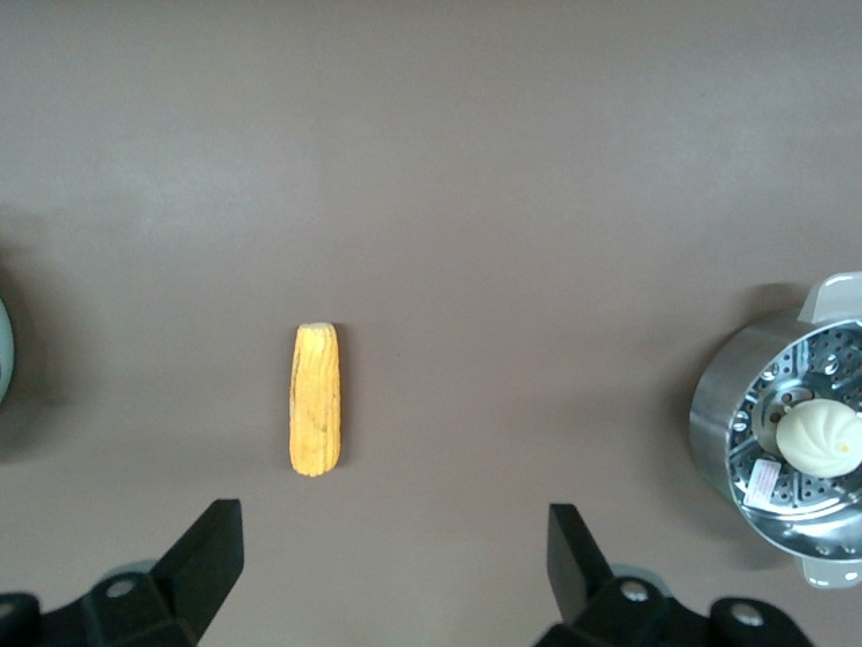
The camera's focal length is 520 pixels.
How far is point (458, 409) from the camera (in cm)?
55.5
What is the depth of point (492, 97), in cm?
49.7
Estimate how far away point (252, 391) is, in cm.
55.6
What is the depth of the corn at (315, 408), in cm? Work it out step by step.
Physical span ≈ 15.7 cm
Endpoints: (315, 324), (315, 475)
Span in pixels = 475 - 324 = 151 px
Depth = focal length · physical span / span in pixels = 520 · 15.7 / 151 = 54.1 cm
